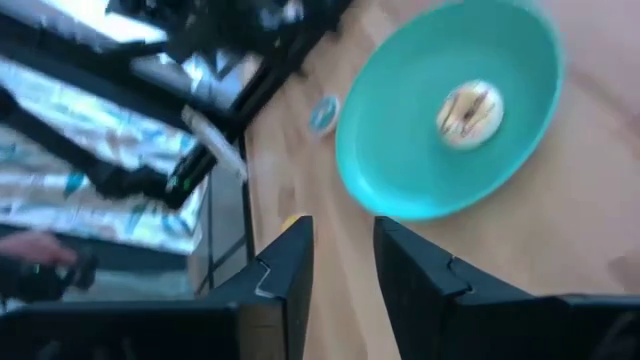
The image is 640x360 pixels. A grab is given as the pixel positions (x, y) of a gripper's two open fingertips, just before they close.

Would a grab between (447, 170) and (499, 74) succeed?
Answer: Yes

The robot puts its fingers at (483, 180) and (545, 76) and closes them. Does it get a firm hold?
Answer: No

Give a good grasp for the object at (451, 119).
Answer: [[441, 154], [514, 87]]

